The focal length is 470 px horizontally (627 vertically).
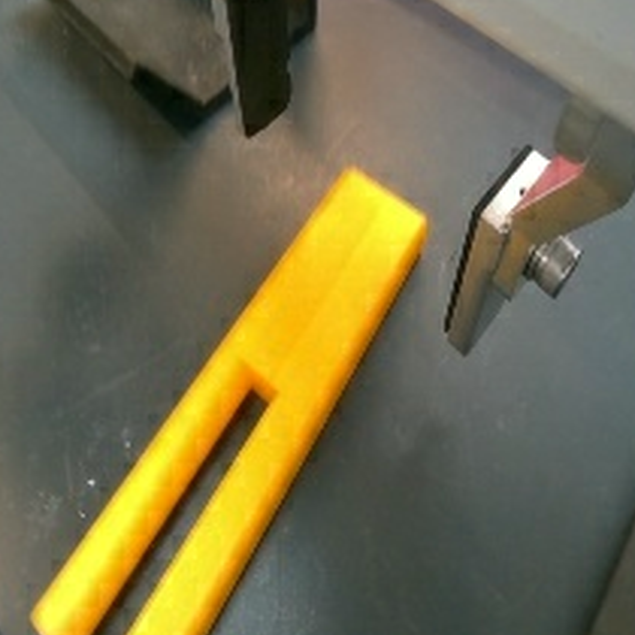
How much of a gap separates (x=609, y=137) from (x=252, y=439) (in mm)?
108

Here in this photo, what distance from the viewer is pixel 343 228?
0.176 meters

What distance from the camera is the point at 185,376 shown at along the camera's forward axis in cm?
16.8

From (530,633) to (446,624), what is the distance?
2.4 centimetres

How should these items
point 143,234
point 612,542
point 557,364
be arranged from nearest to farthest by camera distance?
point 612,542 → point 557,364 → point 143,234

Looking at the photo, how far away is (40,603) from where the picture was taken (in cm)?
14.0

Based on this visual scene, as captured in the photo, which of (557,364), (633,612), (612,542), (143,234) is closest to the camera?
(633,612)

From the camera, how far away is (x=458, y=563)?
0.143 meters

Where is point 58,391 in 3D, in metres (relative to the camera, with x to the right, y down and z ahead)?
(-0.089, 0.019, 0.166)

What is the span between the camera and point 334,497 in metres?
0.152

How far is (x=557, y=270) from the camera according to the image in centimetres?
11.1

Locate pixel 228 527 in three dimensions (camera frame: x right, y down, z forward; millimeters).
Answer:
(-25, 44, 133)

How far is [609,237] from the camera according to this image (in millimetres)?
192

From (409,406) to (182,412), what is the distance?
0.075 meters

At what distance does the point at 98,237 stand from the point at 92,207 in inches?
0.52

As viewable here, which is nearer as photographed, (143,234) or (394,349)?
(394,349)

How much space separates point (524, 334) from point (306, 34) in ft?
0.526

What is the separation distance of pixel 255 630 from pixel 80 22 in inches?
7.27

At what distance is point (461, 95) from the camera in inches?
8.94

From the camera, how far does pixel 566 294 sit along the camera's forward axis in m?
0.181

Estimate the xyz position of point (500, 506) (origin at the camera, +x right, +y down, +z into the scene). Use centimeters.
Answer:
(5.8, 4.5, 15.0)

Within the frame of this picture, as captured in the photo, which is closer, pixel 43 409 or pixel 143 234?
pixel 43 409
